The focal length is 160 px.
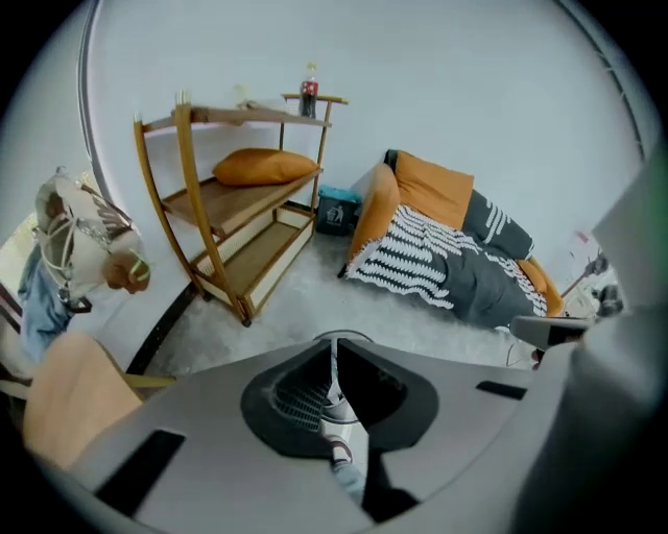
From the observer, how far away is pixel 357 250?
0.61m

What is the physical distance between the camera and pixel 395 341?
2.249ft

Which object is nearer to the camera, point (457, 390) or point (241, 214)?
point (457, 390)

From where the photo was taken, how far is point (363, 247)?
1.923 feet

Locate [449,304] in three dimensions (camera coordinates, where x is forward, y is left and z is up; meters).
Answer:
(0.674, -0.585, -0.197)

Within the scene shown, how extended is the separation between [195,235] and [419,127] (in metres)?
1.30

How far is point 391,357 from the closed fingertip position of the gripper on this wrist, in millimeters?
42

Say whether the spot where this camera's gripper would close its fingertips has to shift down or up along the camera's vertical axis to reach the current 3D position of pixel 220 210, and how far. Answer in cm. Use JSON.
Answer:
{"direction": "up", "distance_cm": 19.3}

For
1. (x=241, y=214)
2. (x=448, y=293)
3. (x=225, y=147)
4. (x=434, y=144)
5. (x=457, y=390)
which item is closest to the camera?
(x=457, y=390)

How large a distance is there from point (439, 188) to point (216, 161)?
111.4 centimetres

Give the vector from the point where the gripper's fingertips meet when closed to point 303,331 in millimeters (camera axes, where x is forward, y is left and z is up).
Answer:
(527, 133, -230)

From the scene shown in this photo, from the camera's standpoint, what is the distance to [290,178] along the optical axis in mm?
553

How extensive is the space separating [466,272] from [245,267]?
1.04 metres

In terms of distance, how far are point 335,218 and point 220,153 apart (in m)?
0.74

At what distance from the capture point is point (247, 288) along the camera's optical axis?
1.669 ft

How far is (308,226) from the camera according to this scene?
0.87 m

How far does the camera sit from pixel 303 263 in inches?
35.24

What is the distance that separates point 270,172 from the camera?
490mm

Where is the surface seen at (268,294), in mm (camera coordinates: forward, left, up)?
(679, 288, -135)

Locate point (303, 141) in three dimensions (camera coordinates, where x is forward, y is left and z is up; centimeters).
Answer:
(88.3, 19.4, 82.4)

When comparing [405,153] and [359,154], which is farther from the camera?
[359,154]

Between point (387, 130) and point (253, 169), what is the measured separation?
2.830ft

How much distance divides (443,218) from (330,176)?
2.624ft

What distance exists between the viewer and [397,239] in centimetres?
59.0

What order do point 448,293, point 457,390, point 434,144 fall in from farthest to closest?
point 434,144 > point 448,293 > point 457,390

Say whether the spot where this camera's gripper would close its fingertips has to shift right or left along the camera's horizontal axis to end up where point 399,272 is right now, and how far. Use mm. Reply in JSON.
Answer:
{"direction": "right", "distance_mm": 267}

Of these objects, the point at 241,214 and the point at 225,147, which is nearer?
the point at 241,214
